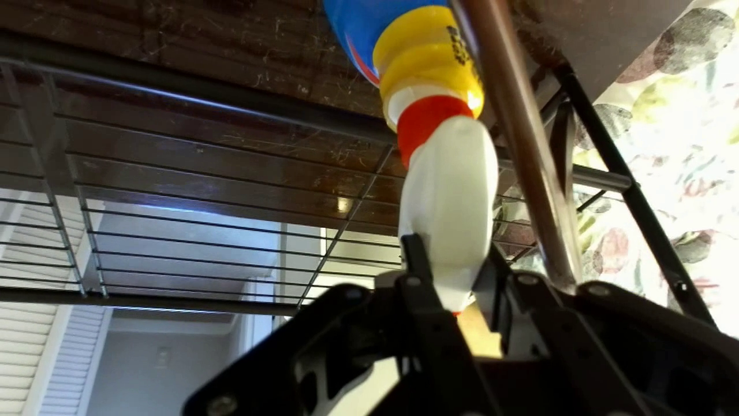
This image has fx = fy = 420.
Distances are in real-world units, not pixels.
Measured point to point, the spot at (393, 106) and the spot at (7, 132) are 22.4 centimeters apart.
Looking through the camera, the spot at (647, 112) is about 108.2 centimeters away.
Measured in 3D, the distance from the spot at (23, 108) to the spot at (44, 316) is 160.0 centimeters.
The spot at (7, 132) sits 24.4 centimeters from the camera.
